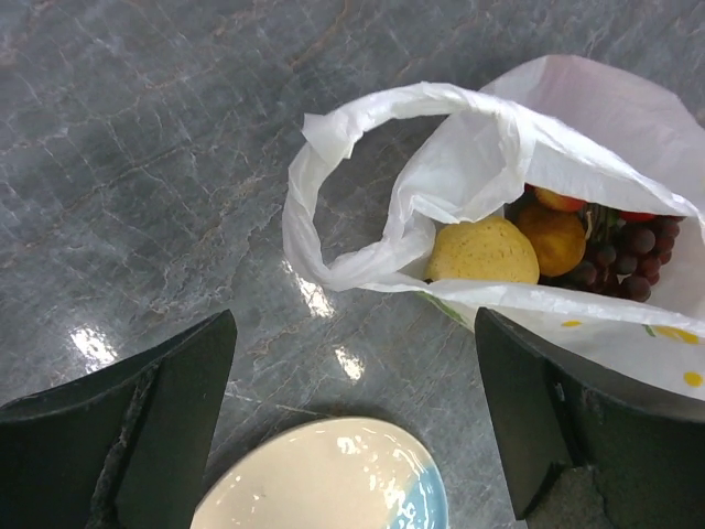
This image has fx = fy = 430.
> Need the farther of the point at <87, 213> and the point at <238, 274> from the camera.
the point at <238, 274>
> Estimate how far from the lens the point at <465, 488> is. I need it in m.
about 0.366 m
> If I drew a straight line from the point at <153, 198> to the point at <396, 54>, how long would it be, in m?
about 0.187 m
